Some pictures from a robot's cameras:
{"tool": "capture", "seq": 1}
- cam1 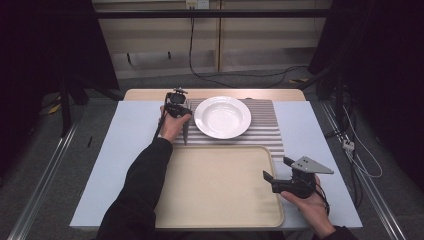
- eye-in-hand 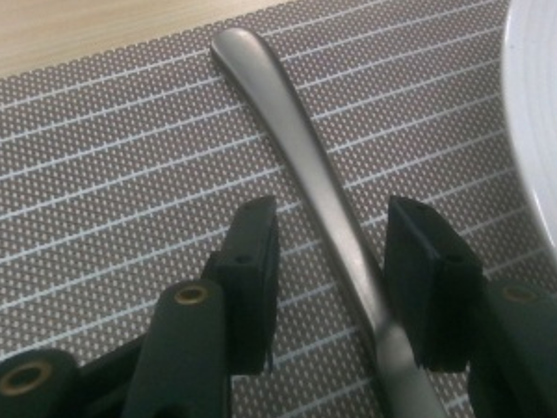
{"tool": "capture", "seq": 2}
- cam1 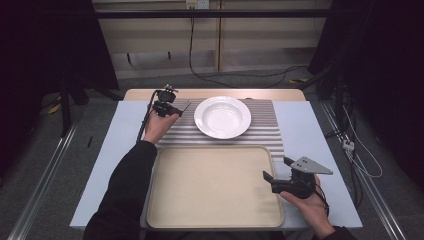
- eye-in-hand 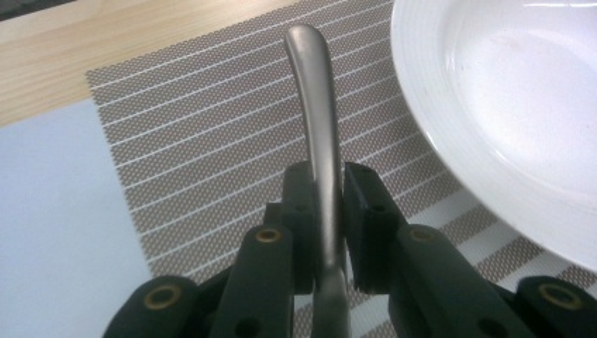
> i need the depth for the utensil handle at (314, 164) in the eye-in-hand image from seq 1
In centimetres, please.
Approximately 11.5 centimeters
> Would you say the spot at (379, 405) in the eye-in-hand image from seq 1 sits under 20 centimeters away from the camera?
Yes
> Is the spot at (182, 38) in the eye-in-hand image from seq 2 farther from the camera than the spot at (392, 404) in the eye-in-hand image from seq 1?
Yes
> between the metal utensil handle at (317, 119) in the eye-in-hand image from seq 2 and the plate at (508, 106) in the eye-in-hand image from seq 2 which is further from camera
The plate
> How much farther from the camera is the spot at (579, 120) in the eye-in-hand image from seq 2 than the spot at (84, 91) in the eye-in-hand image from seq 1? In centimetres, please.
4.3 centimeters
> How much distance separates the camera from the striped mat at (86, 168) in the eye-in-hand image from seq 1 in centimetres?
Approximately 11.9 centimeters
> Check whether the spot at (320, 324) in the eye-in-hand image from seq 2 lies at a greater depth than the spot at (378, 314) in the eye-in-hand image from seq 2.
No
